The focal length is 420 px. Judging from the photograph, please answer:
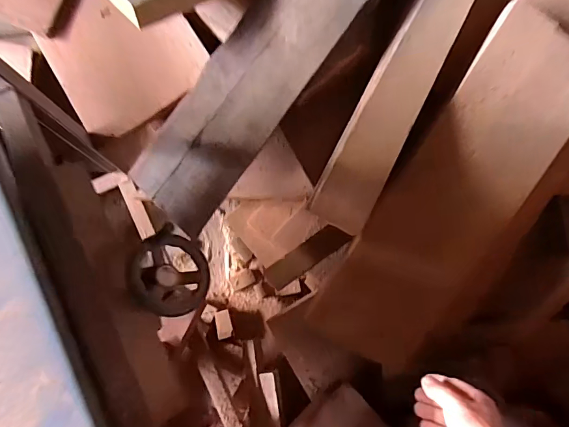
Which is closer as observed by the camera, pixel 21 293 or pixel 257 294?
pixel 21 293

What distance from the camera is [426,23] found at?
782mm

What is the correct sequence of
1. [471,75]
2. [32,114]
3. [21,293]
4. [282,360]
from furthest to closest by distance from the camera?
[282,360] > [471,75] > [32,114] > [21,293]

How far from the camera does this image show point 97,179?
111.4cm

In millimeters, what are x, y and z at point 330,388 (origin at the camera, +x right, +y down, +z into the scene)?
(110, 420, 1010)

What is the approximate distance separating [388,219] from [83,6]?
2.665 feet

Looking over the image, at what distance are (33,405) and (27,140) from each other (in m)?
0.368

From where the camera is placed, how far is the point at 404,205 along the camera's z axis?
856 mm

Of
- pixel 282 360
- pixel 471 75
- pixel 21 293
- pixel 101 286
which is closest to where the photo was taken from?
pixel 21 293

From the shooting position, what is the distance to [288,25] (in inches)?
30.99

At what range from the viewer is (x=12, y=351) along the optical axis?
1.466 feet

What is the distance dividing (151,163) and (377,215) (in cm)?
46.0

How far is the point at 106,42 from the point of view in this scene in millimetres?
911

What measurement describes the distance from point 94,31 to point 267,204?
1.796ft

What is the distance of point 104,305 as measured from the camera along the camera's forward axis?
1.796ft

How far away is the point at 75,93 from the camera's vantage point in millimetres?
891

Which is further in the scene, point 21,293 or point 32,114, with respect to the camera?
point 32,114

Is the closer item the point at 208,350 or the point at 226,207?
the point at 208,350

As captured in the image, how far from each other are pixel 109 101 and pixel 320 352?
2.479 ft

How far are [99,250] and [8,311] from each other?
0.534 ft

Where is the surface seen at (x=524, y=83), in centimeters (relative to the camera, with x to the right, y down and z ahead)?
(44.5, -24.1, 77.9)

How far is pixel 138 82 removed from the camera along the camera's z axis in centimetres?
91.6

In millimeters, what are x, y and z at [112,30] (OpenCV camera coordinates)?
(-377, -401, 919)
